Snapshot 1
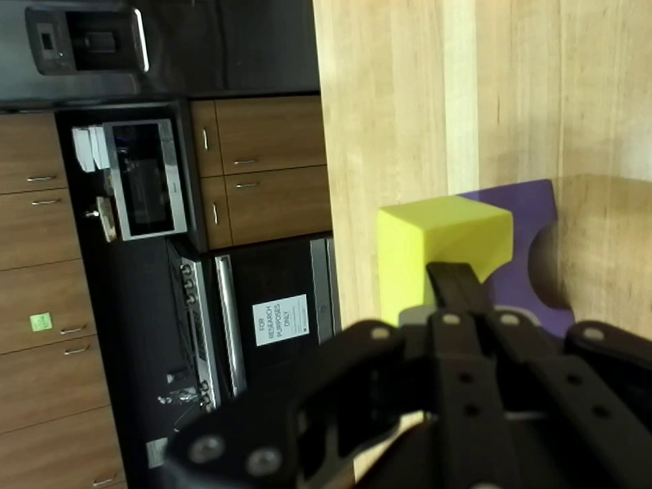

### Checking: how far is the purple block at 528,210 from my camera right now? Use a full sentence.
Relative to the camera, the purple block at 528,210 sits at a depth of 0.21 m.

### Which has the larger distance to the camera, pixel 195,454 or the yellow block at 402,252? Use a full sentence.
Between pixel 195,454 and the yellow block at 402,252, the more distant from the lens is the yellow block at 402,252.

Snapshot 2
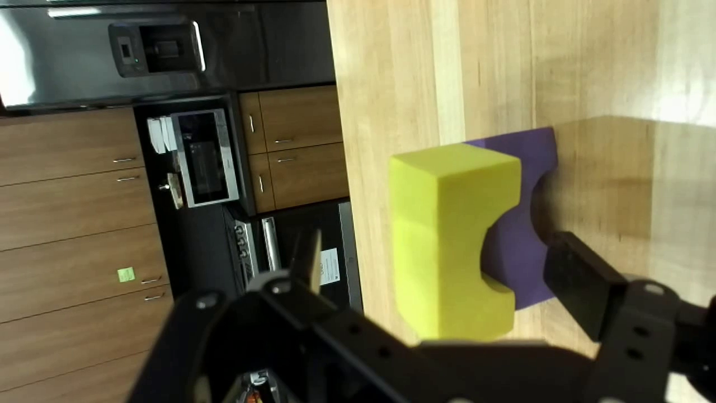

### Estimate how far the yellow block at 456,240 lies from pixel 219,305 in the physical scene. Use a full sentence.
The actual distance between pixel 219,305 and the yellow block at 456,240 is close to 0.09 m.

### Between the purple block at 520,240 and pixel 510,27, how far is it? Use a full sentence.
A straight line from pixel 510,27 to the purple block at 520,240 would be 0.10 m long.

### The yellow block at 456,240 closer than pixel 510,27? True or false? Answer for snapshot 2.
True

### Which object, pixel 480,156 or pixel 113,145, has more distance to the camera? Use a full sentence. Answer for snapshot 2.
Checking pixel 480,156 against pixel 113,145, the farther from the camera turns out to be pixel 113,145.

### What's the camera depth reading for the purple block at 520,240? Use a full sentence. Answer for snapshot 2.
From where the picture was taken, the purple block at 520,240 is about 0.18 m away.

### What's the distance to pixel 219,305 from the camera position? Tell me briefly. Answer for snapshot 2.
The scene depth at pixel 219,305 is 0.10 m.

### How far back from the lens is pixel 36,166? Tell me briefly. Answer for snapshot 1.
The camera is separated from pixel 36,166 by 2.36 m.

